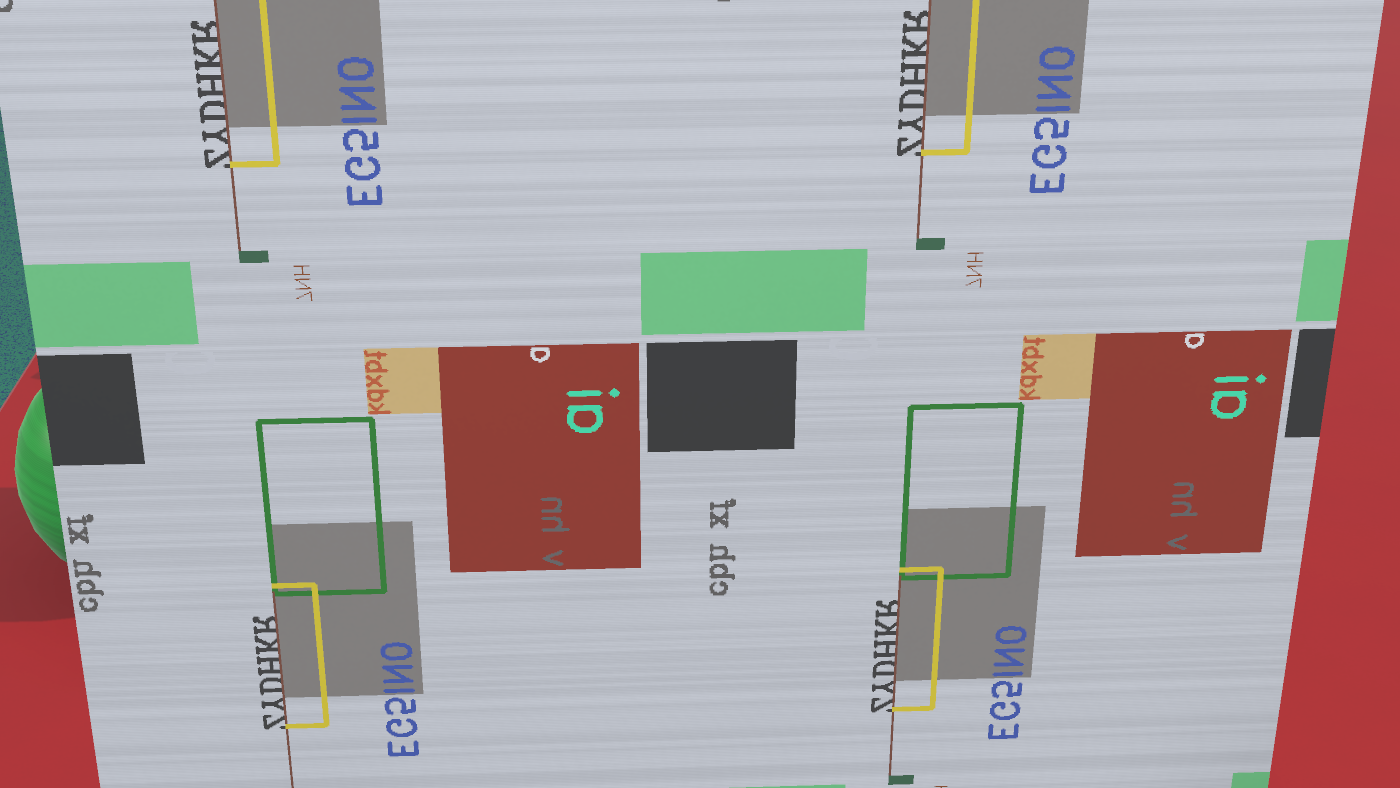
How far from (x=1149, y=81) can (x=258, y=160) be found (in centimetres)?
13.2

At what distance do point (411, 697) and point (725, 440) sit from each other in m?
0.071

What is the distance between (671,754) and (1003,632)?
0.060 meters

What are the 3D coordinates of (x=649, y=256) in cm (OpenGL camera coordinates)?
(-0.8, 2.1, -36.4)

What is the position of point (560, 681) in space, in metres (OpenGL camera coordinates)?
(-0.023, -0.048, -0.401)

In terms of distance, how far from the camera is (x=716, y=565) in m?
0.391

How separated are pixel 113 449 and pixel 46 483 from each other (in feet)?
0.860

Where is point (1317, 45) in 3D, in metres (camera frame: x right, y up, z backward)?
(0.091, 0.051, -0.353)

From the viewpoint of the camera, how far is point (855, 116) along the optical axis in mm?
355

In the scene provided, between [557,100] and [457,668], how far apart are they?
0.335ft

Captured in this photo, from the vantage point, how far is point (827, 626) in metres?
0.398

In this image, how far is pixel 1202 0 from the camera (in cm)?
34.9

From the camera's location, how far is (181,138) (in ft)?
1.151

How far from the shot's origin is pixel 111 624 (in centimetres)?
39.1

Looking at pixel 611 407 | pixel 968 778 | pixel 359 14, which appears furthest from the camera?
pixel 968 778

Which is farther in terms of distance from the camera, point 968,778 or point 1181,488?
point 968,778

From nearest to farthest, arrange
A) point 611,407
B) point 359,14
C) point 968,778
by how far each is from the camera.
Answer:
point 359,14, point 611,407, point 968,778

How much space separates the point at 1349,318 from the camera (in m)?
0.803

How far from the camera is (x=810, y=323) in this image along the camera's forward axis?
37.1 centimetres

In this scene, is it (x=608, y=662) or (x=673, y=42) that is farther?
(x=608, y=662)

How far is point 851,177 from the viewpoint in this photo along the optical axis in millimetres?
359

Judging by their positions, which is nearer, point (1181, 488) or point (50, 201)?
point (50, 201)

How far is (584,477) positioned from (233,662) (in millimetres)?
67
